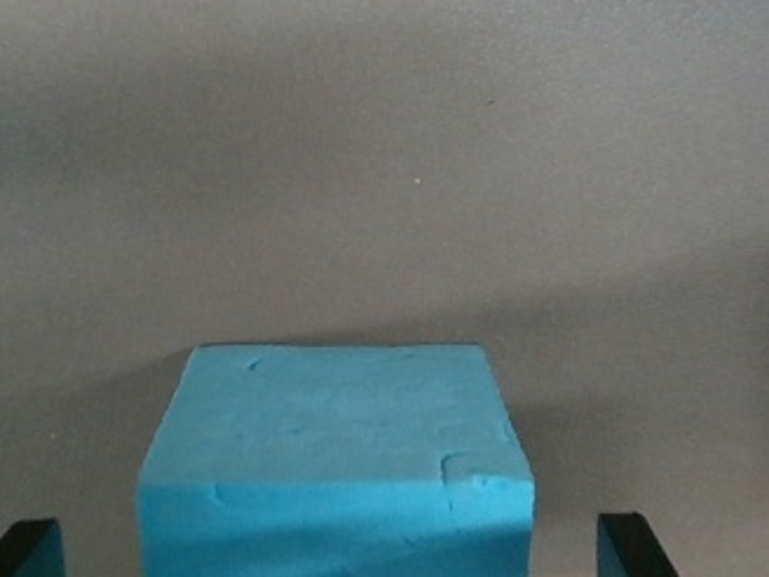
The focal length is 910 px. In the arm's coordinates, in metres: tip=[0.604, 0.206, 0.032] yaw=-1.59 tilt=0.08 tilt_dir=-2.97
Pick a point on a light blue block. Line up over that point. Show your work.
Light blue block: pixel (338, 550)
Where the gripper would land: (332, 528)
Error right in the image ~ 0.002 m
Error up in the image ~ 0.011 m, ignoring height (the point only appears below the landing spot because of the viewpoint)
Image right, in the arm's axes = (cos(yaw), sin(yaw)) = (cos(-1.59), sin(-1.59)) = (-0.019, -1.000)
Image up, in the arm's axes = (-sin(yaw), cos(yaw)) = (1.000, -0.019)
Move = error right * image right + error up * image up = 0.002 * (-0.019, -1.000) + 0.011 * (1.000, -0.019) = (0.011, -0.002) m
Target = tip + move = (0.604, 0.206) + (0.011, -0.002) = (0.615, 0.204) m
Length of the move = sqrt(0.011**2 + (-0.002)**2) = 0.011 m
Lined up to begin with (within 0.02 m)? 0.011 < 0.02, so yes
